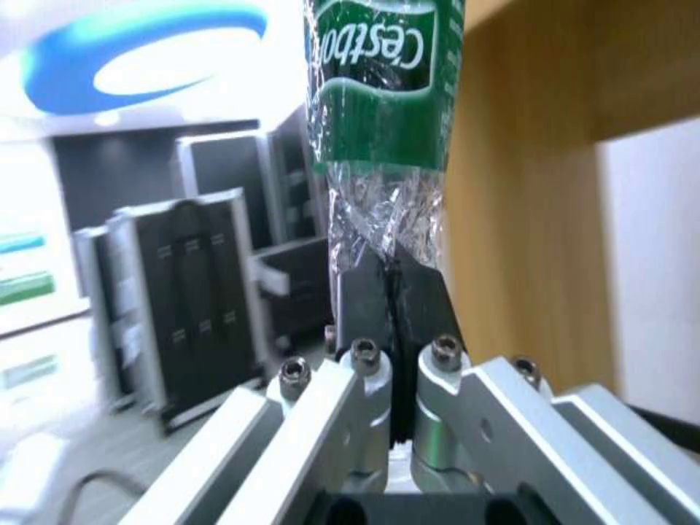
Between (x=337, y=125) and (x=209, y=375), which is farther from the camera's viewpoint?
(x=209, y=375)

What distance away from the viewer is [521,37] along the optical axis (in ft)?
1.594

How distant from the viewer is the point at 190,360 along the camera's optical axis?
1492 millimetres

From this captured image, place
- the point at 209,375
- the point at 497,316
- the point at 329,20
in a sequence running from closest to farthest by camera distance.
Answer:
the point at 329,20 → the point at 497,316 → the point at 209,375

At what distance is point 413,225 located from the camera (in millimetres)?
134

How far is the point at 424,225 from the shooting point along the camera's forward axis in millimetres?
135

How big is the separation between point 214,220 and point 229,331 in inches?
14.67

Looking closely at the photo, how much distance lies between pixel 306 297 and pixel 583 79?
1.453 metres

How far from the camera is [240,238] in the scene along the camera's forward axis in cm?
159.4

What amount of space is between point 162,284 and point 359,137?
1.536m

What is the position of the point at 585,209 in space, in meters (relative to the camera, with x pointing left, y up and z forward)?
(-0.397, 0.064, 0.594)

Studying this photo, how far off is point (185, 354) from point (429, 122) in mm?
1575

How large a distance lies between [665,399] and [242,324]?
1461 millimetres

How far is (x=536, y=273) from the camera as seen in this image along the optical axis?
0.525 metres

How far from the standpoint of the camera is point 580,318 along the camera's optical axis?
589 millimetres

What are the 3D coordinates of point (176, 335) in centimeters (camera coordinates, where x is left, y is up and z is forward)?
(73.3, -23.8, 146.9)

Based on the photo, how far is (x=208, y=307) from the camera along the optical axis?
1.527 metres

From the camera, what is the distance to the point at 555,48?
1.717ft

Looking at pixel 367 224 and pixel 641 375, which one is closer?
pixel 367 224

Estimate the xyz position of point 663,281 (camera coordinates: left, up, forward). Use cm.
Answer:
(-73.3, -3.7, 81.8)

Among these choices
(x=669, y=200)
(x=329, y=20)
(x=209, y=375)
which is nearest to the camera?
(x=329, y=20)

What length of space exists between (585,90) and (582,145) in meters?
0.065
